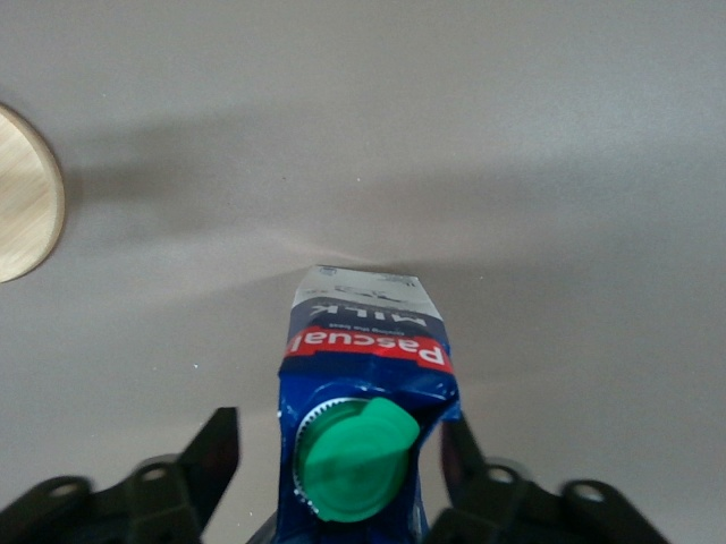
Of the milk at 361,363 and the spot at 192,188, the camera is closer to the milk at 361,363.
The picture puts the spot at 659,445 at a depth of three hundred forty-two millimetres.
Measured in 3D, the distance from the spot at 584,145 to the milk at 361,363 is two hundred forty-eight millimetres.
In this image, the depth of the spot at 217,198 is roughly two hundred ninety-three millimetres.
Between the spot at 424,389 and the spot at 131,364, the distance is two hundred sixty-five millimetres.
Of the two, the spot at 361,399 and the spot at 131,364, the farther is the spot at 131,364.
Along the camera's viewing axis, the spot at 584,145 is two hundred ninety-four millimetres out.
